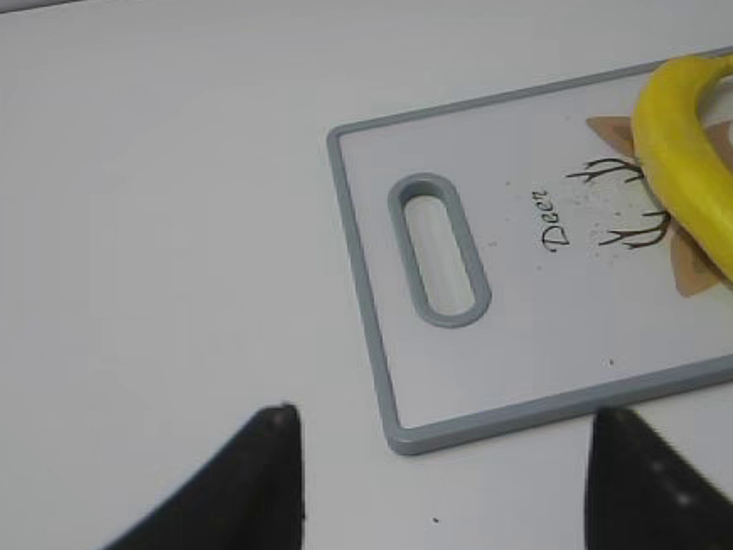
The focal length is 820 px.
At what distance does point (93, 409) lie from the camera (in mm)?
411

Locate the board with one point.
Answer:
(366, 292)

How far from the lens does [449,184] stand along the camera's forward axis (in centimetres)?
46.7

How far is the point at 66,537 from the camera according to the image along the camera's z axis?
1.216 ft

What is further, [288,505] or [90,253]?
[90,253]

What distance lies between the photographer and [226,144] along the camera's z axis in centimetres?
52.5

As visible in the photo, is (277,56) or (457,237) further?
(277,56)

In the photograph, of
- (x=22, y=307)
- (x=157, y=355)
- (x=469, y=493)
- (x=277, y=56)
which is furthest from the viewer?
(x=277, y=56)

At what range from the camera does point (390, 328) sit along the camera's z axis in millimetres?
413

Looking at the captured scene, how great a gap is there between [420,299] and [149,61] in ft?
0.974

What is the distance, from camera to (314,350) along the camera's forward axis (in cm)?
41.5

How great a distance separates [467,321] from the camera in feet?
1.341

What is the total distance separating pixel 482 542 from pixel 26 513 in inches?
7.86

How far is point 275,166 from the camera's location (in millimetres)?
505

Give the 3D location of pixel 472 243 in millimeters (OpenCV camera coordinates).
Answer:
(57, -17, 439)

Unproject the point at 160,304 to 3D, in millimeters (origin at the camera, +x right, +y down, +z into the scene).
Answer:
(-108, 15, 448)

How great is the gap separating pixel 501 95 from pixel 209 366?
24.6 centimetres

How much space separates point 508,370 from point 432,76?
23.6 cm
